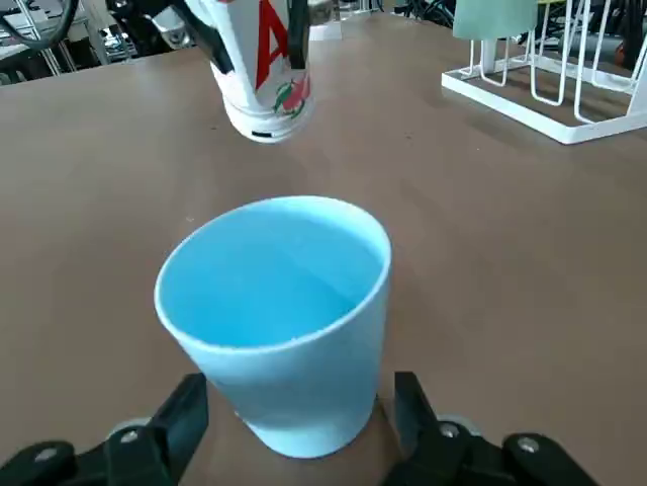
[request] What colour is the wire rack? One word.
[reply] White
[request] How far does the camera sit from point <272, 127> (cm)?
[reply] 21.4 centimetres or so.
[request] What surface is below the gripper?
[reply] A plain brown tabletop.
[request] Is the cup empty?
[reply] Yes, it looks empty.
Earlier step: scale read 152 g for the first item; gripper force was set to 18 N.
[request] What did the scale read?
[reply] 152 g
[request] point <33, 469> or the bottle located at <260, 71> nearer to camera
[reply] point <33, 469>
